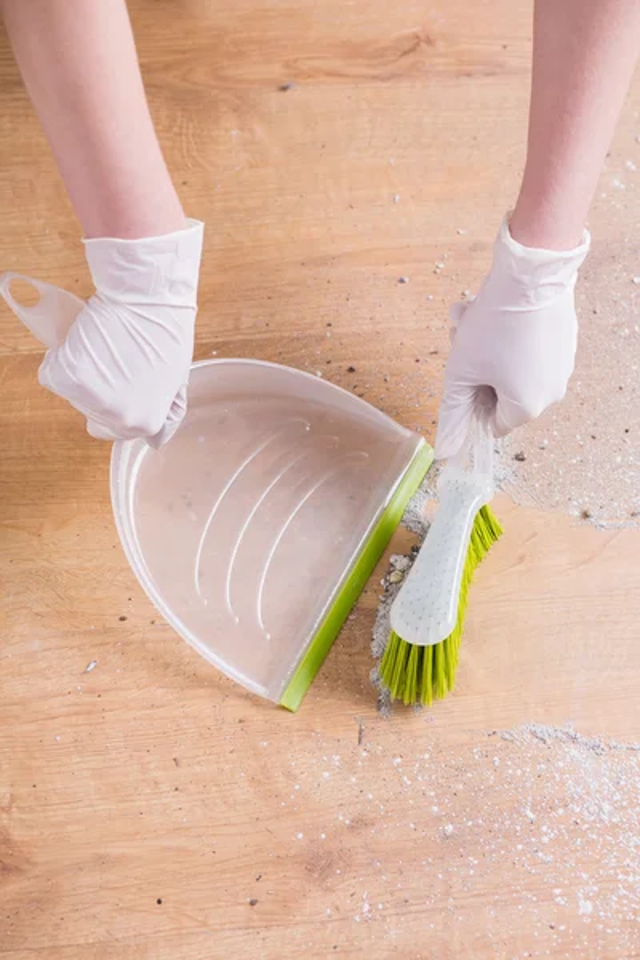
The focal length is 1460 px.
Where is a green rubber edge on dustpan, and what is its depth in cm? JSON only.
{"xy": [357, 578], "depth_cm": 108.2}
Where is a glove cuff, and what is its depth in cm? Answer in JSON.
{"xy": [148, 268], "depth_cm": 98.9}
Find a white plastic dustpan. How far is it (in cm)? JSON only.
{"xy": [263, 517], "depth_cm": 111.3}
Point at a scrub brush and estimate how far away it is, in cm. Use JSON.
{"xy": [444, 580], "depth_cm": 102.4}
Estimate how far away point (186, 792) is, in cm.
103.7
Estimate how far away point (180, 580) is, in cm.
109.7
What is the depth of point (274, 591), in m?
1.094
